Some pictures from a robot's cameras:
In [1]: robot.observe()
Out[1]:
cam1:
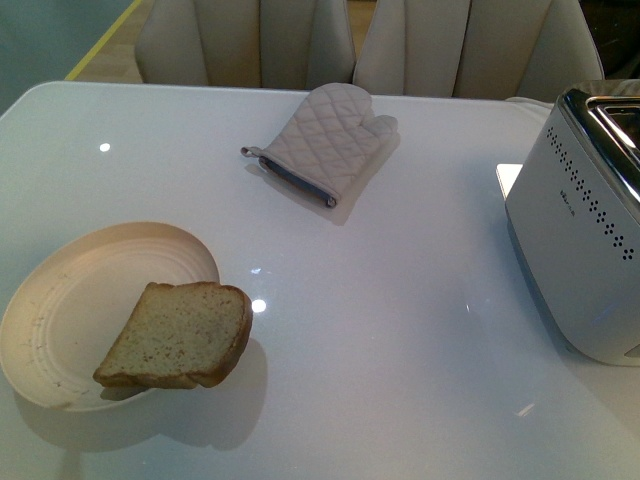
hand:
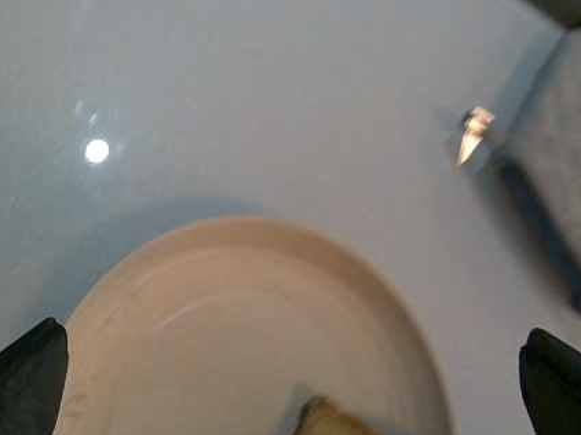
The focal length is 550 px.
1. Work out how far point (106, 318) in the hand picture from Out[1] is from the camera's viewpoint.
Looks like 25.5 cm.
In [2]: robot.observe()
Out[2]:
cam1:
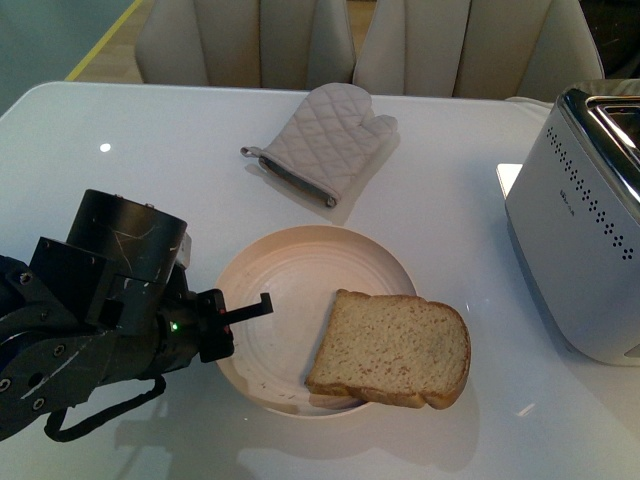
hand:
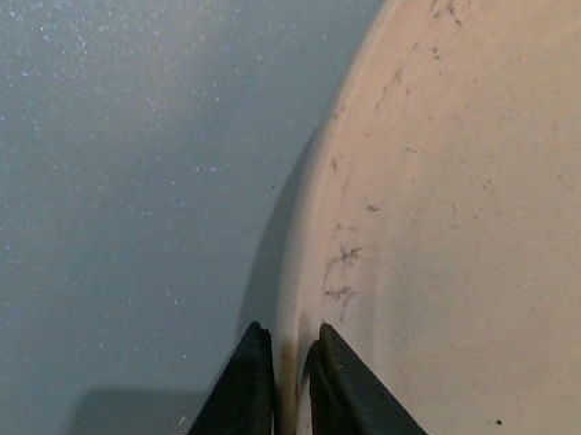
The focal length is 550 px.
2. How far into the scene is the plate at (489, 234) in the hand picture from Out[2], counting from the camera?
Roughly 12.3 cm from the viewpoint.
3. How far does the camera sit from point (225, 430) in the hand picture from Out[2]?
Its depth is about 7.1 cm.
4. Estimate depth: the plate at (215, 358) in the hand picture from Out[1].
I'd estimate 28.4 cm.
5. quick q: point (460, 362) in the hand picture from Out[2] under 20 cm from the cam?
yes
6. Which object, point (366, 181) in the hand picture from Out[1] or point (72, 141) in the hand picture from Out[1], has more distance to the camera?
Point (366, 181) in the hand picture from Out[1].
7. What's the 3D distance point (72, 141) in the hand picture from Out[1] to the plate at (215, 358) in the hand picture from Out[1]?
Close to 14.3 cm.
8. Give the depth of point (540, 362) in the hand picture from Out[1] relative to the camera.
I'd say 9.8 cm.
